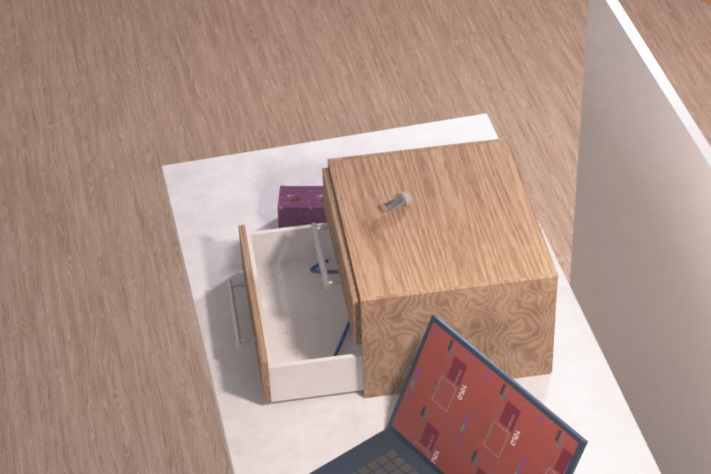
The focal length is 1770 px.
Query: I need the actual distance from the point at (349, 329) to the bolt seen at (397, 202), not the on-screen one. I need it in m. Digits only.
Result: 0.25
Query: How much more depth does the point at (588, 55) have than the point at (484, 211)? I need it in m. Digits only.
Result: 0.54
Query: Could you work out the distance between the point at (588, 55) and the point at (266, 383)? I need it in m. Digits only.
Result: 1.05
Query: Could you check if the point at (254, 339) is closer to the camera than 5 m?
Result: Yes
Query: Estimate the distance from the camera to the bolt seen at (397, 202). I need it in m. Digits only.
Result: 2.99
Query: How far back from the lens is the point at (583, 27)? I need it in m. Digits only.
Result: 5.16
Query: Distance between the point at (492, 238) and the point at (254, 339) please
I need it in m. Digits only.
Result: 0.44
Query: i need the depth for the point at (266, 383)
I need it in m. Digits only.
Result: 2.93
